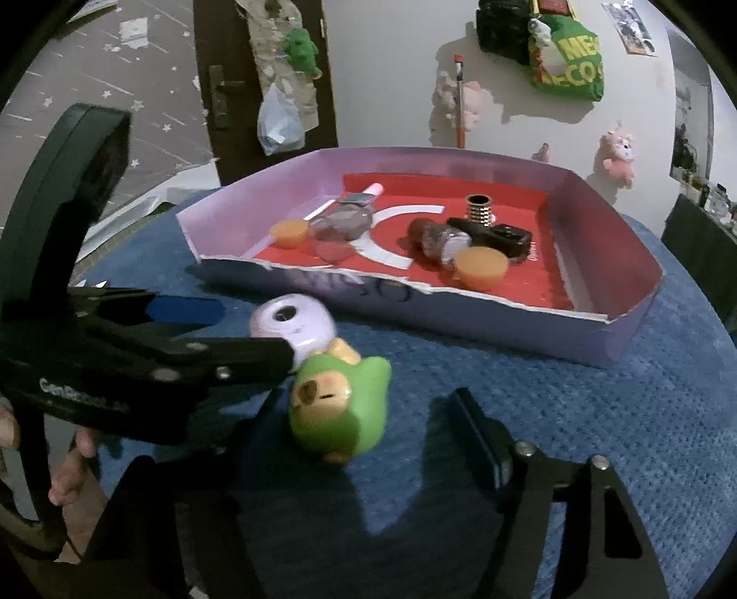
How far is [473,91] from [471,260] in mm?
1195

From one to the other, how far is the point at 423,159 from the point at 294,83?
3.504 ft

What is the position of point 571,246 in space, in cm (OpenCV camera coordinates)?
(19.2, -6.9, 21.1)

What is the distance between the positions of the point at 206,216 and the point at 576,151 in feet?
4.570

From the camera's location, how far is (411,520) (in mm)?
87

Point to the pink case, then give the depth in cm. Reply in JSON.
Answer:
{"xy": [295, 327], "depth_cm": 13.8}

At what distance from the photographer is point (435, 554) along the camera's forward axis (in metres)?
0.075

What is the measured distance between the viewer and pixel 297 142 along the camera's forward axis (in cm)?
94.4

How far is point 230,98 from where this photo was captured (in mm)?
677

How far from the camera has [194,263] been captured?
0.261 m

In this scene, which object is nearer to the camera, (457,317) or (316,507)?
(316,507)

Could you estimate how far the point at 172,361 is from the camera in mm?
70

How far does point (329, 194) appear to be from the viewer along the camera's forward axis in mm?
360

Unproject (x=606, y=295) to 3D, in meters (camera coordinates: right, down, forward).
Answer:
(0.157, -0.016, 0.137)

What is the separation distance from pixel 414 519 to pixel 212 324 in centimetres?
17.4

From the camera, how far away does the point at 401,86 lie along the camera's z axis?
39.23 inches

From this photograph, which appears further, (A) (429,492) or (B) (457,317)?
(B) (457,317)

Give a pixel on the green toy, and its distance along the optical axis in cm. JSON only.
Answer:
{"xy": [339, 410], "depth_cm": 9.4}

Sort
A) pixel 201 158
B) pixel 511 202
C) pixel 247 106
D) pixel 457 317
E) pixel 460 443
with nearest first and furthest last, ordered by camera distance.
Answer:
pixel 460 443
pixel 457 317
pixel 511 202
pixel 201 158
pixel 247 106

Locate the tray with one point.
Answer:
[622,332]
